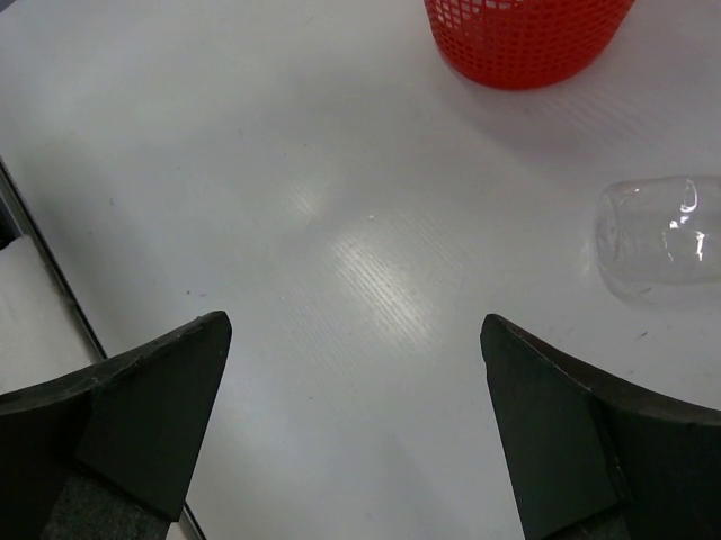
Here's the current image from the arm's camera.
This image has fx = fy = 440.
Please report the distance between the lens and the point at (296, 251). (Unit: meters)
around 0.414 meters
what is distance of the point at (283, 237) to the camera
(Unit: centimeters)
around 42.1 centimeters
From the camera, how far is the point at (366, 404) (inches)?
around 14.2 inches
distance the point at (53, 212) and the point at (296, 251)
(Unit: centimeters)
around 29.8 centimeters
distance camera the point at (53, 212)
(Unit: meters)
around 0.488 meters
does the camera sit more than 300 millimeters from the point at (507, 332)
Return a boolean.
false
